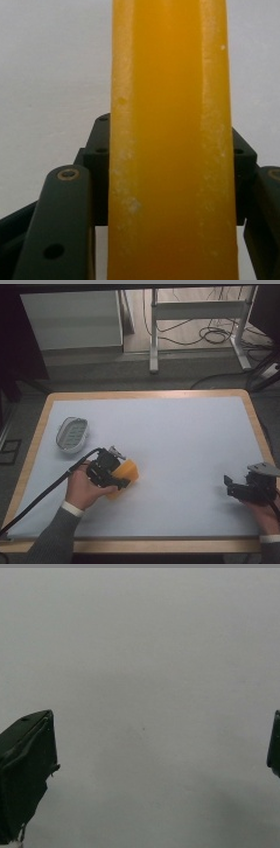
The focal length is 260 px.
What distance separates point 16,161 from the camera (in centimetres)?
14.2

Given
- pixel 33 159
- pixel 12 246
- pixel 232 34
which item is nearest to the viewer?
pixel 12 246

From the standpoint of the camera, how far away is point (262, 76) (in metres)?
0.165

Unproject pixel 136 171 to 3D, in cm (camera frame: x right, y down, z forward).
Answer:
(-0.1, 0.9, 7.1)

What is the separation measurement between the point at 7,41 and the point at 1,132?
5.5 cm

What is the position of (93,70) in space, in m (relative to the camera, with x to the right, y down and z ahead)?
(-0.028, -0.041, 0.155)

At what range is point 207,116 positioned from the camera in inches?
2.86

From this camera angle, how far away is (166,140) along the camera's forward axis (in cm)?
7.2

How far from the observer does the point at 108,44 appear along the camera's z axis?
15.8 centimetres

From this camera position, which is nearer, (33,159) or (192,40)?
(192,40)

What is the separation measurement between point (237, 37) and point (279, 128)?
2.51 inches

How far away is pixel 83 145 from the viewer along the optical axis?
0.480 ft

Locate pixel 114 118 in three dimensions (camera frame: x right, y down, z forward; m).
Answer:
(-0.007, -0.006, 0.076)

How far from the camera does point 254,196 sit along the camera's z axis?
0.254ft

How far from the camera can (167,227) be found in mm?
69

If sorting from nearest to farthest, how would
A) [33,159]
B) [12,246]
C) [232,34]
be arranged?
[12,246], [33,159], [232,34]

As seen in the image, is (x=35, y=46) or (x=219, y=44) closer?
(x=219, y=44)

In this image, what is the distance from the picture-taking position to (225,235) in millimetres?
69

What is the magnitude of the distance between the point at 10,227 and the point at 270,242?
0.229 ft

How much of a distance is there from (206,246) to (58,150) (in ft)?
0.333

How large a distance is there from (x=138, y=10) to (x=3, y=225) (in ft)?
0.233

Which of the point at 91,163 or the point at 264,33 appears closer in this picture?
the point at 91,163
